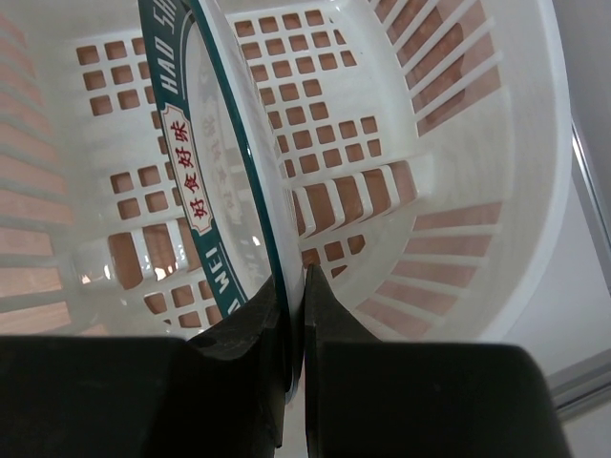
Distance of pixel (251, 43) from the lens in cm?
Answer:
32.9 cm
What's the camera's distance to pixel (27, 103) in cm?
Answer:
25.4 cm
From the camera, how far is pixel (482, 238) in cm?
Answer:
22.8 cm
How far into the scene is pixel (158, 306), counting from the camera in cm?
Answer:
29.7 cm
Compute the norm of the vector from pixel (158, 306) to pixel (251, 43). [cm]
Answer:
23.8 cm
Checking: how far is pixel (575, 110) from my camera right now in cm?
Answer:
42.9 cm
